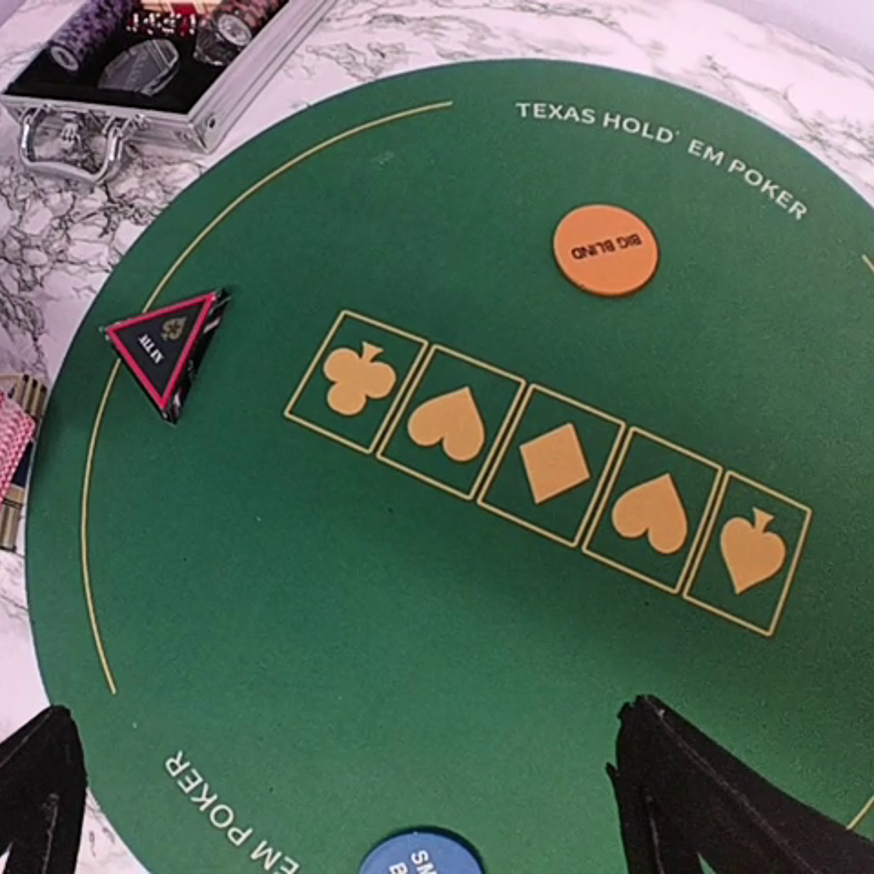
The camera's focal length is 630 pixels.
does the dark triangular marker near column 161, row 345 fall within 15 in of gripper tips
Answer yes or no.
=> yes
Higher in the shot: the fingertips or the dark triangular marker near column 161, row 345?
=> the dark triangular marker near column 161, row 345
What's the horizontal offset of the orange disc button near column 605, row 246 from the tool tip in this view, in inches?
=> 4.7 in to the right
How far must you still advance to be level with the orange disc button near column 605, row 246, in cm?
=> 21.1 cm
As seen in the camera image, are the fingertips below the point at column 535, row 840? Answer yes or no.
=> no
